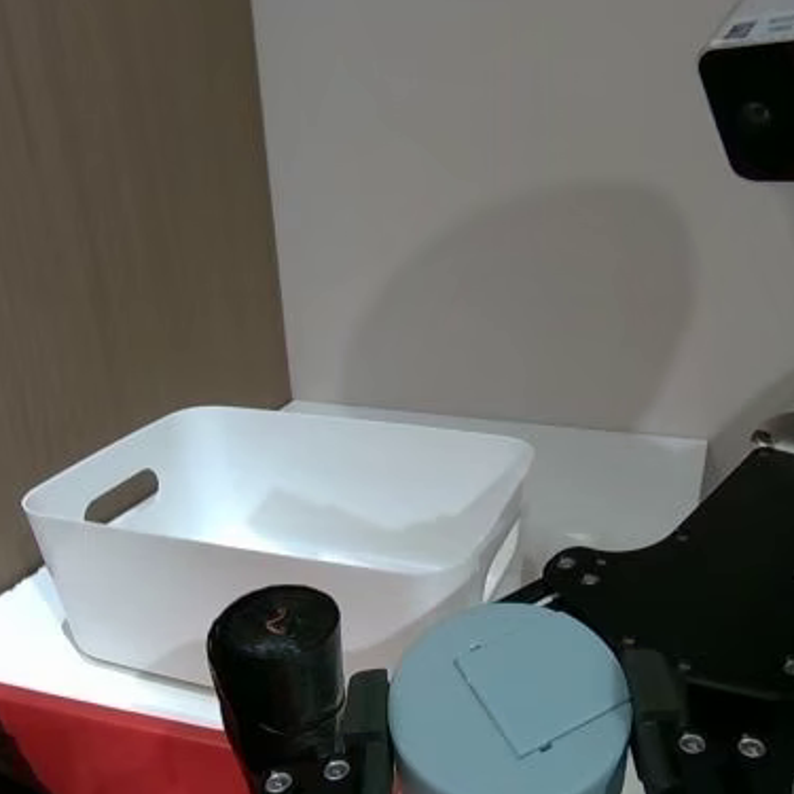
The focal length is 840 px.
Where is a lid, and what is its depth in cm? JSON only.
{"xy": [504, 712], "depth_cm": 16.4}
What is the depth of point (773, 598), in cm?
20.9
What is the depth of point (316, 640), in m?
0.303
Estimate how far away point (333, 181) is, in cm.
88.6
